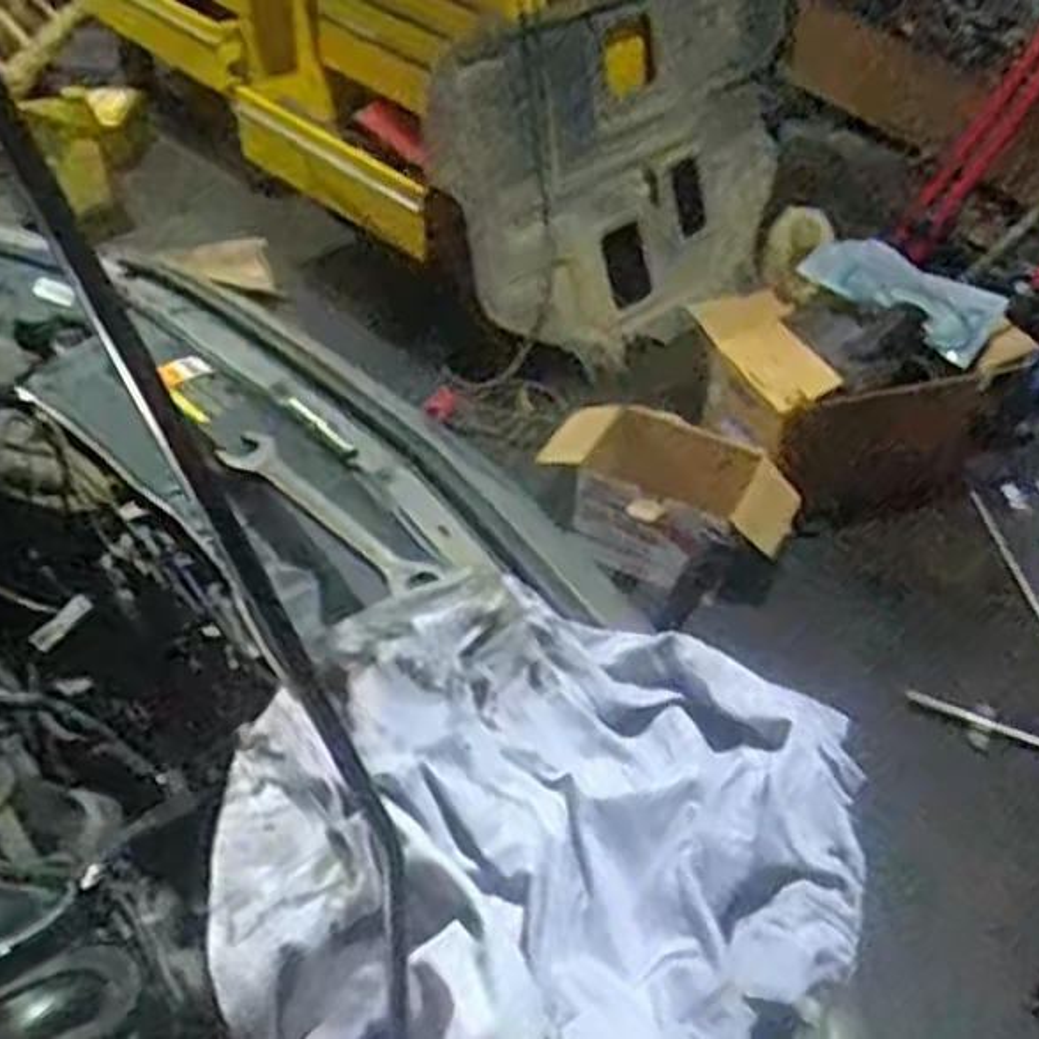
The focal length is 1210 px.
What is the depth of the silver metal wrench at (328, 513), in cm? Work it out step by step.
Opposite edges: (240, 441), (428, 582)
Real span across the line of sight ≈ 16.6 cm
Apparent span = √((428 − 240)² + (582 − 441)²) = 235 px
Depth = focal length × real span / apparent span = 1210 × 16.6 / 235 = 85.5 cm
